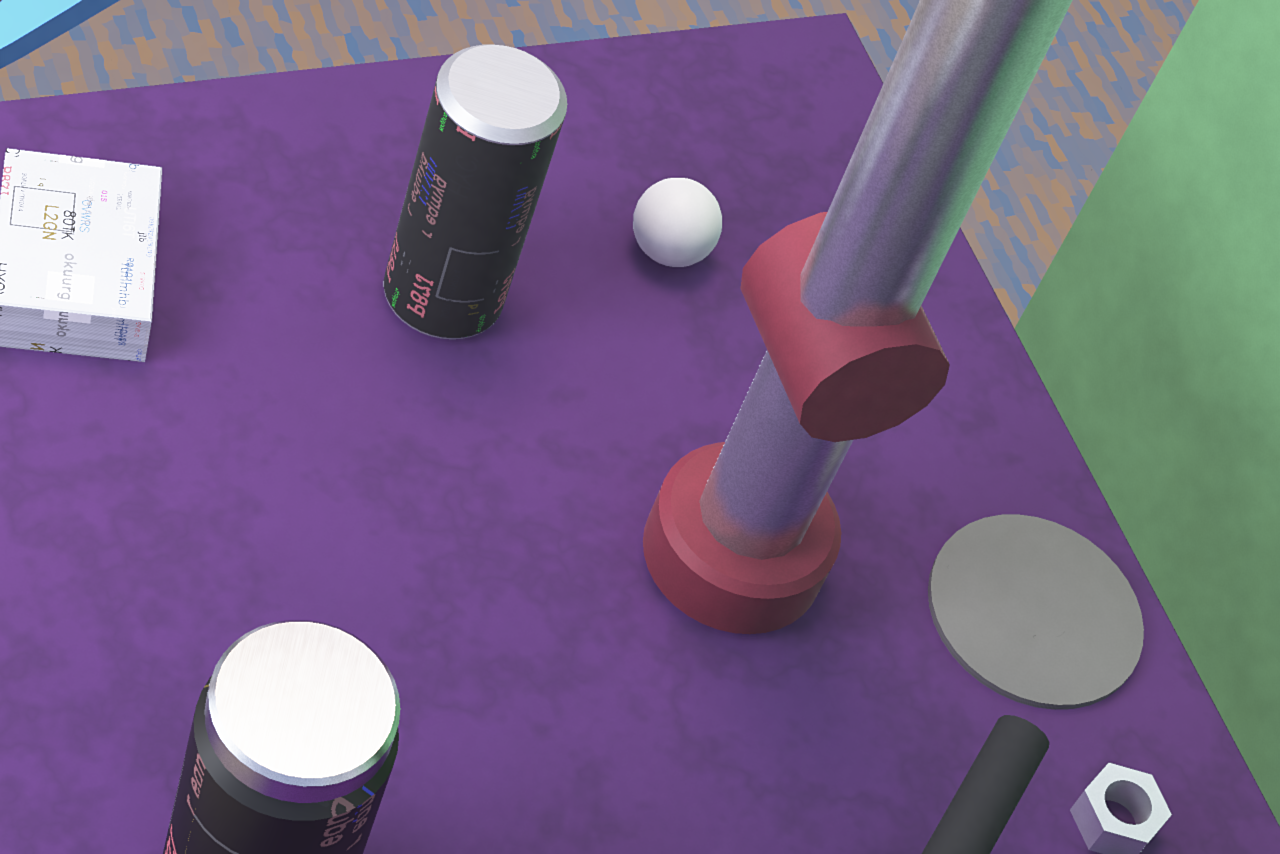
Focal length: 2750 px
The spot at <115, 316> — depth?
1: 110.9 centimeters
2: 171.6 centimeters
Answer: 1
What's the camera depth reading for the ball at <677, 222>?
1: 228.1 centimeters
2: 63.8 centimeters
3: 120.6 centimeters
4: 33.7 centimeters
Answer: 3
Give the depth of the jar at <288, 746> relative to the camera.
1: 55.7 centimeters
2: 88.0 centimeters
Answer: 2
